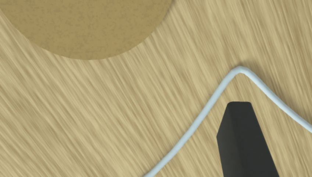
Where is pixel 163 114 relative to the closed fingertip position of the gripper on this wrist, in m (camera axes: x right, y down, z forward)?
(0.024, 0.005, 0.079)

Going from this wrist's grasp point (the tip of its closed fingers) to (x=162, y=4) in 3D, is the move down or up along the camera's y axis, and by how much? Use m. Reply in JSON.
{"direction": "up", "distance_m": 0.059}

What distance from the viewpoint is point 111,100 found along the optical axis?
18.1cm

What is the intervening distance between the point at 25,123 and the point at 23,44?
0.050 metres

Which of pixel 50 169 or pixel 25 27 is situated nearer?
pixel 25 27

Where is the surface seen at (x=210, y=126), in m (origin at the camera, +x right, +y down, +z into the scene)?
(0.037, 0.026, 0.195)

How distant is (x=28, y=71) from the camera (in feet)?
0.554

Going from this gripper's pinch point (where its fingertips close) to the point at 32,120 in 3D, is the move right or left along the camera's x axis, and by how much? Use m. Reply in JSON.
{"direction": "left", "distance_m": 0.058}

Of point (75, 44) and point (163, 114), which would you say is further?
point (163, 114)

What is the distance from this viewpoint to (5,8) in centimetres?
15.3

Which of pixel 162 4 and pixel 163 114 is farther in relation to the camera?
pixel 163 114

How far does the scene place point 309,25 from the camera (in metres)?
0.179

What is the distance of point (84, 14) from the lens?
158mm

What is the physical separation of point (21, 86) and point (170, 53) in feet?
0.302

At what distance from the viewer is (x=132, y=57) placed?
173 mm

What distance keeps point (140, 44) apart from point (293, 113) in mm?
114

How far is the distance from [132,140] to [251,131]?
0.111 metres

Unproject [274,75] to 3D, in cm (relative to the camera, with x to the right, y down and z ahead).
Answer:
(7.8, -0.9, 18.8)

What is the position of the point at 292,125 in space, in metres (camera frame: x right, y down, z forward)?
(0.097, 0.026, 0.202)

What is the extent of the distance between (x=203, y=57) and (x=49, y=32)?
9.2cm

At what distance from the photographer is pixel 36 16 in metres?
0.156

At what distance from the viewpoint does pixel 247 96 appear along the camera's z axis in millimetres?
190

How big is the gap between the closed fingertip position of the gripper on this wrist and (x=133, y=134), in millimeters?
84

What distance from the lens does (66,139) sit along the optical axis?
0.610 ft
